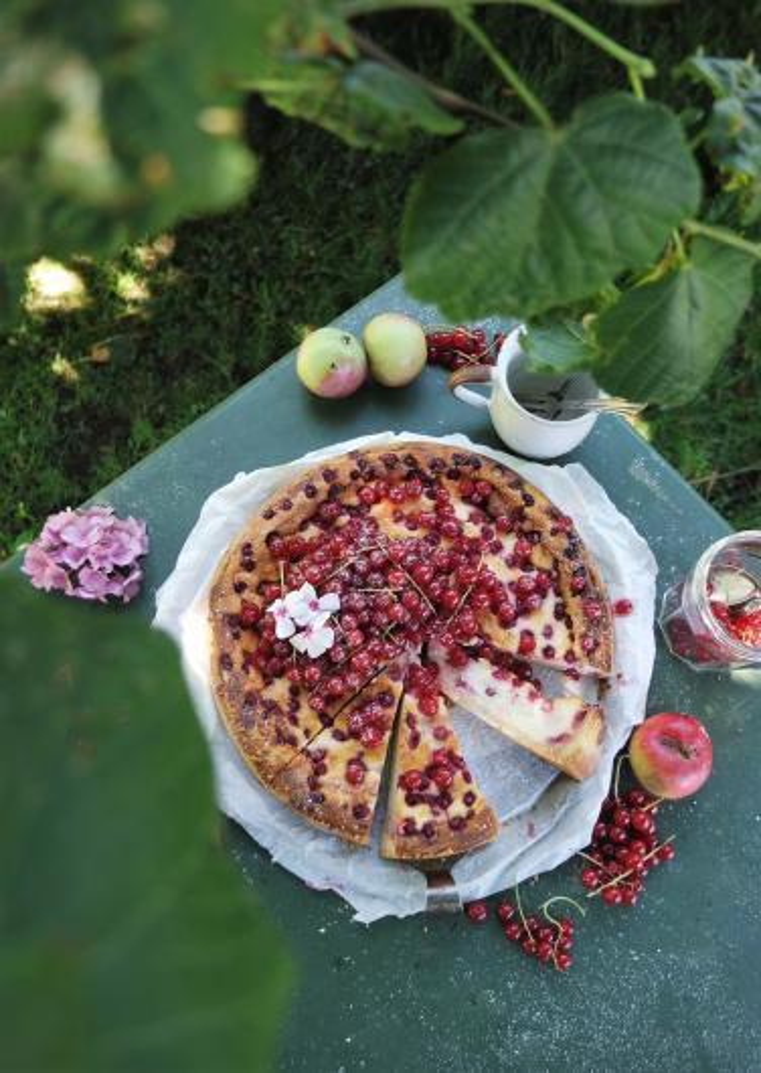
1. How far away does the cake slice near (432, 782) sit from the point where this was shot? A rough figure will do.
1.04 m
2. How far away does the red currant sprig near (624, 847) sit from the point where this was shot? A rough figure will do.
1.04 m
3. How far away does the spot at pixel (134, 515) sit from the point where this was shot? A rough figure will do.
1.11 m
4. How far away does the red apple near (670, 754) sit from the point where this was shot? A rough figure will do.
1.03 m
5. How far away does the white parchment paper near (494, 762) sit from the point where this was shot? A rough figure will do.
1.06 m
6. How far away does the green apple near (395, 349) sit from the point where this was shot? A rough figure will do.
1.11 m
